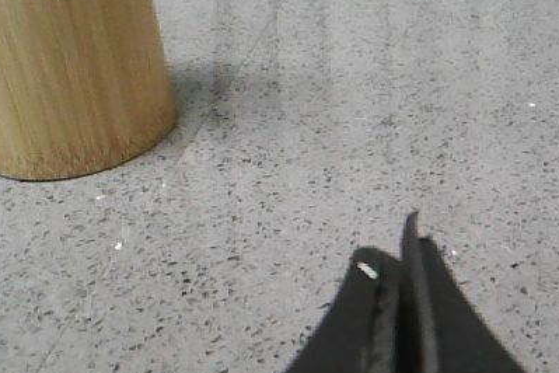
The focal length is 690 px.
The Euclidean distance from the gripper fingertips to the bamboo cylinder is 19 cm.
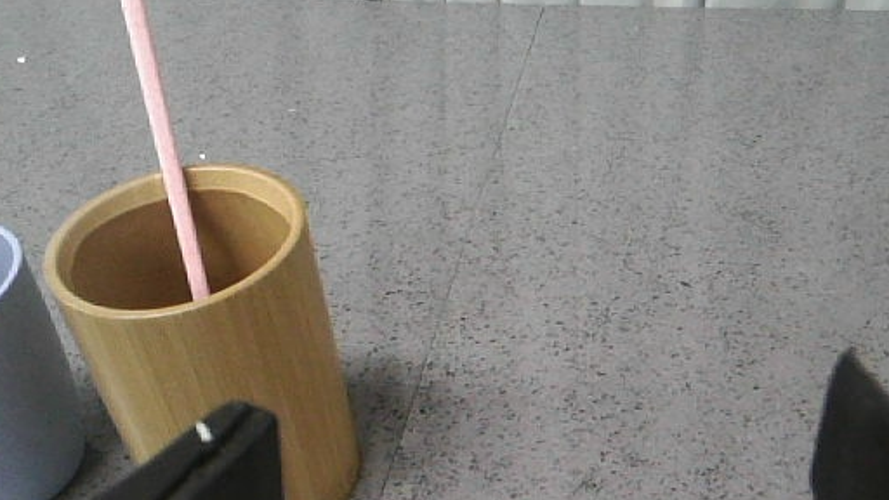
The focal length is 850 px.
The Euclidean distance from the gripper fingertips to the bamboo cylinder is 18 cm.
